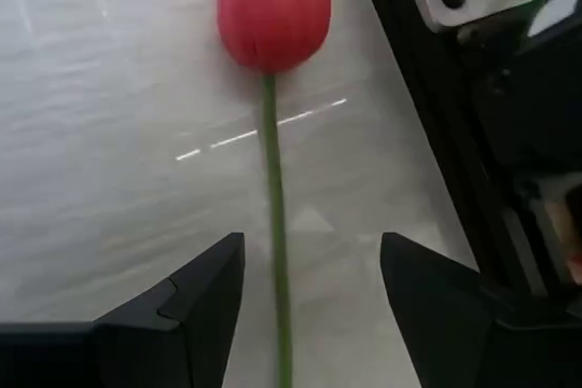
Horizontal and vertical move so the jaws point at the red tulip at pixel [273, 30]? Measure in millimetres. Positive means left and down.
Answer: +15, -63
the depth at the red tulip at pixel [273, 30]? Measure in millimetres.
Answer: 99
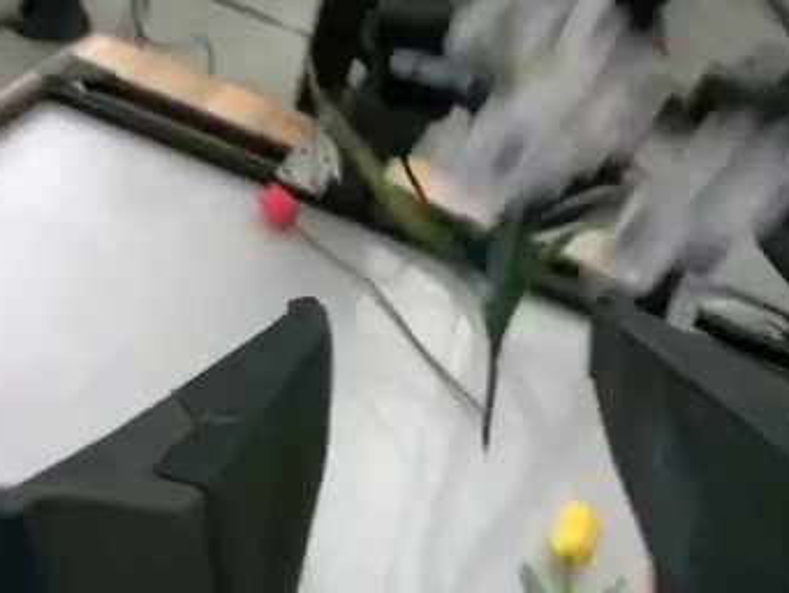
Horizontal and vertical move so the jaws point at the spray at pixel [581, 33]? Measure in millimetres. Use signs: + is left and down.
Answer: -66, -14
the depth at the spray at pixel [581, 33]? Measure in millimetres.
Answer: 318
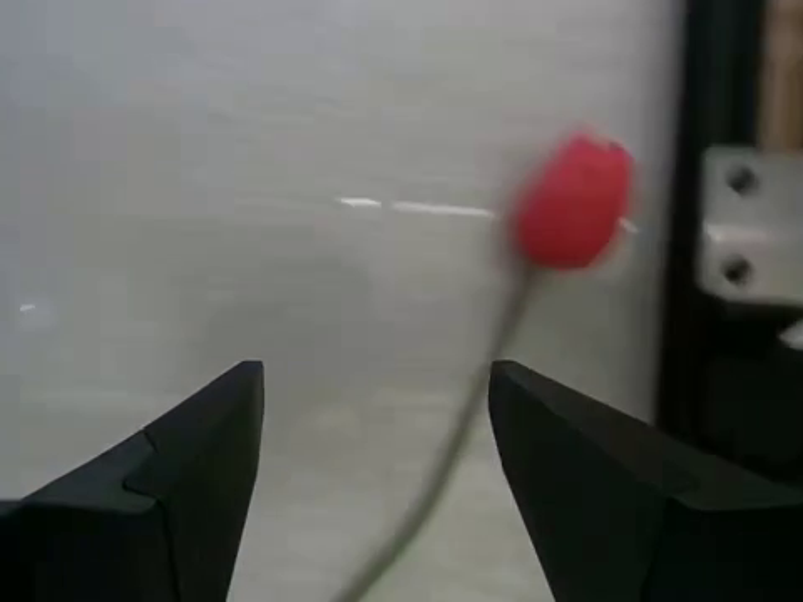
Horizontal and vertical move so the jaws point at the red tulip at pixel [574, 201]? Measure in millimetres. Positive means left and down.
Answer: -69, -21
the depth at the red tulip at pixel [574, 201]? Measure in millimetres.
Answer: 184
